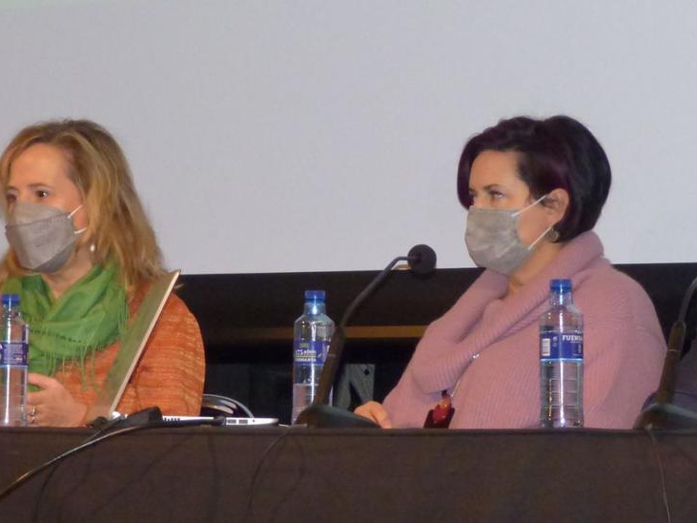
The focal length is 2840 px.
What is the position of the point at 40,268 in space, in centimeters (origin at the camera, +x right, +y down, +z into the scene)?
(-61, 1, 565)

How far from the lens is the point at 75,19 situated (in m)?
6.91

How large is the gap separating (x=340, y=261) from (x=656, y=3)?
1.06 m

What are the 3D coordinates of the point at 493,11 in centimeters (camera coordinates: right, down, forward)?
(31, -54, 612)

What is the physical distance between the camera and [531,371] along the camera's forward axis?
5037mm

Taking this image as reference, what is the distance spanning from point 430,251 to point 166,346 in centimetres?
74

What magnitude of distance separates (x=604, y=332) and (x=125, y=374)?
87 centimetres

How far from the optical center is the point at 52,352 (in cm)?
549

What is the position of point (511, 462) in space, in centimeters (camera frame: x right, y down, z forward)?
(18, 22, 308)

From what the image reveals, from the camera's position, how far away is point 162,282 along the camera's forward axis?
207 inches

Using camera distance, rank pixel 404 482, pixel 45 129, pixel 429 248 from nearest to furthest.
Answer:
1. pixel 404 482
2. pixel 429 248
3. pixel 45 129

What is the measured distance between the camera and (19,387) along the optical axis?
15.9 feet

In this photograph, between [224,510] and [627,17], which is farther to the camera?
[627,17]

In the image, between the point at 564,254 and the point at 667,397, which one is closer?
the point at 667,397

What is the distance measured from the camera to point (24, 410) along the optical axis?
4.84 metres

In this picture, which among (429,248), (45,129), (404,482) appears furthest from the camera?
(45,129)

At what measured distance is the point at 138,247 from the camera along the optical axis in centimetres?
577

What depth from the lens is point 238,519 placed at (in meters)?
3.23

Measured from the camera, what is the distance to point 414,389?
555cm

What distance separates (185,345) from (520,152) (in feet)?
2.45

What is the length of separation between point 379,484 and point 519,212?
7.34ft

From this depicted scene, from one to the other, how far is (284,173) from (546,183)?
1277mm
